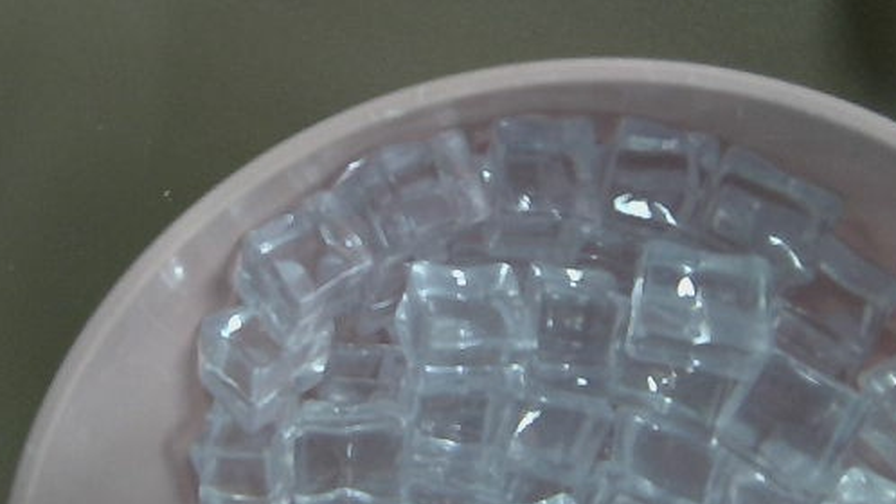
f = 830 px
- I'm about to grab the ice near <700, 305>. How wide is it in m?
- 0.027 m
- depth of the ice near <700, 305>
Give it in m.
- 0.167 m
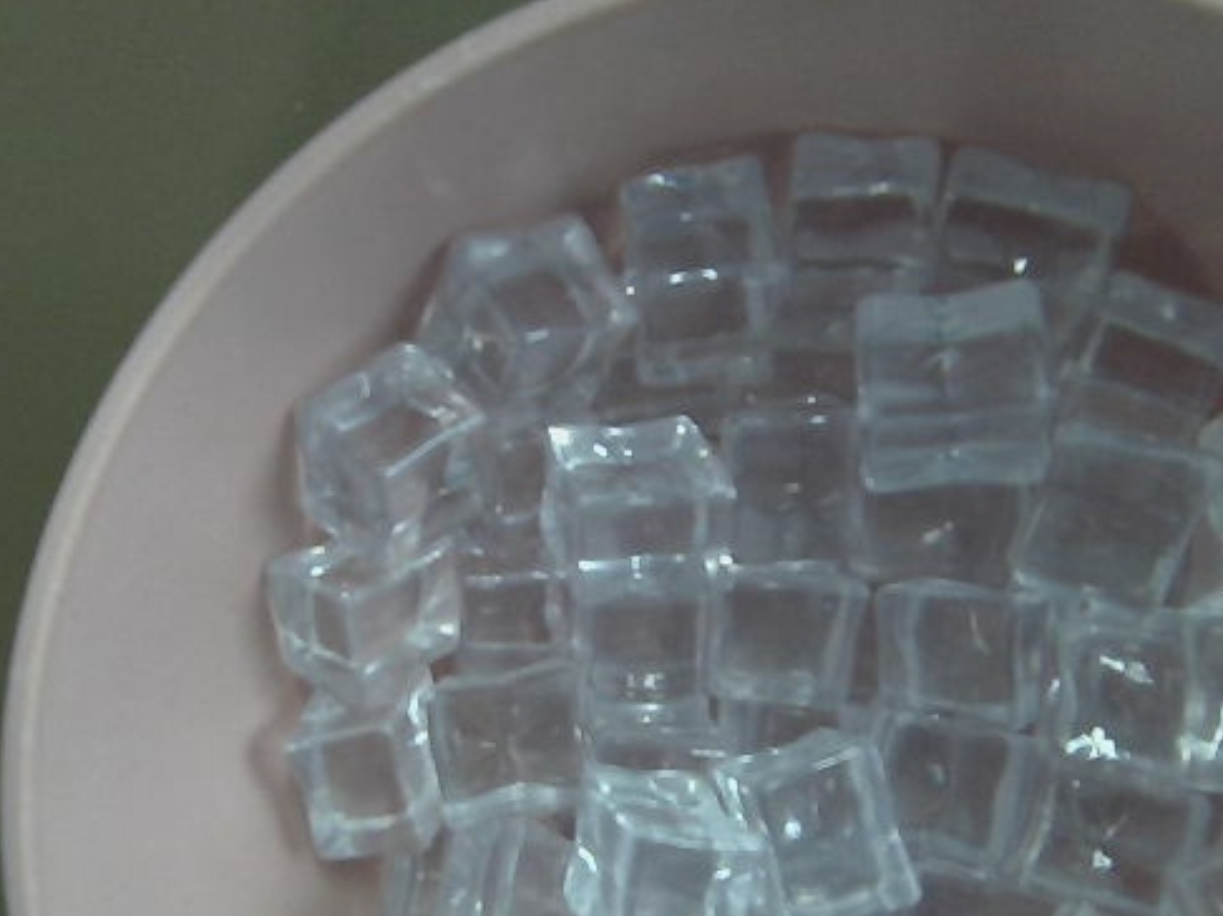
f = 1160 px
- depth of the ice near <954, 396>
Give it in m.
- 0.160 m
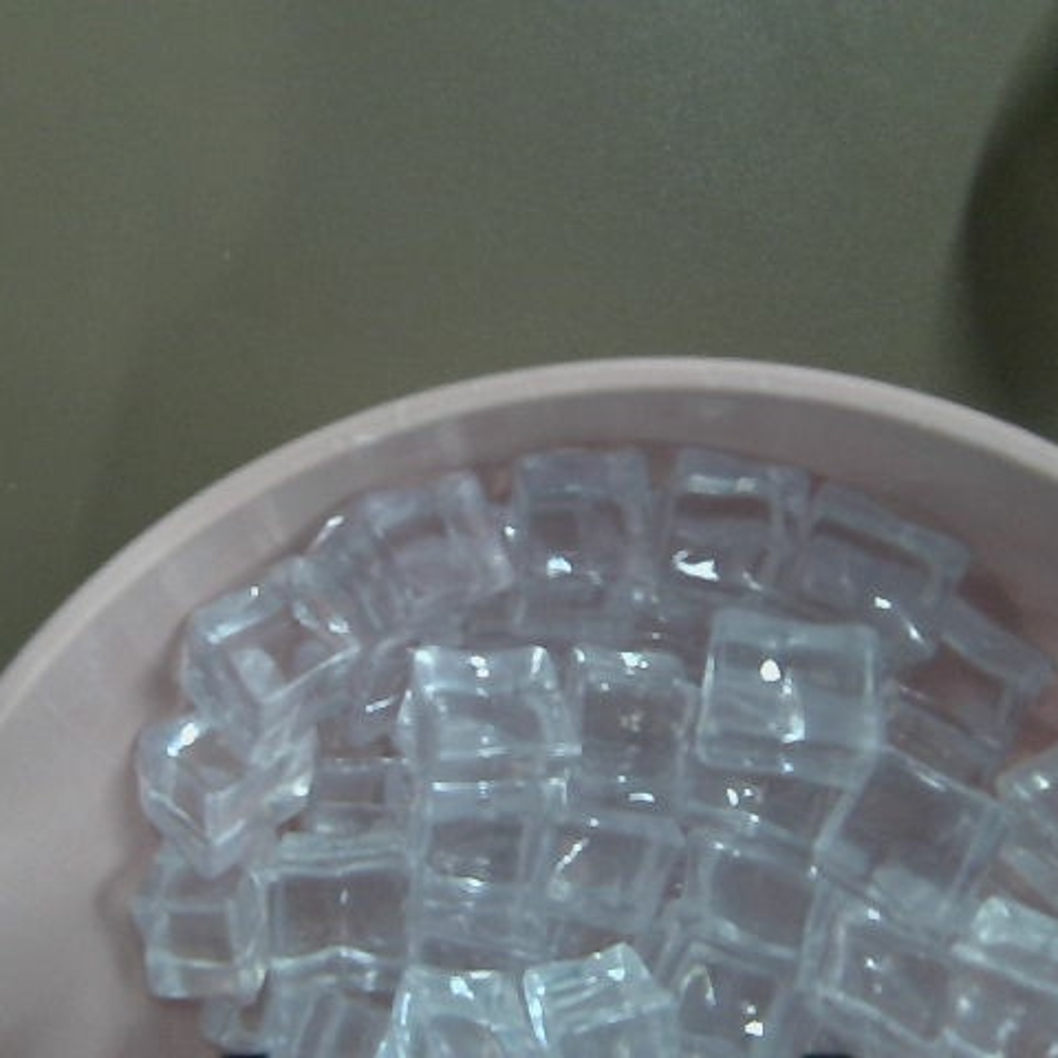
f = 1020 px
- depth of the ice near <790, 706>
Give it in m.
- 0.156 m
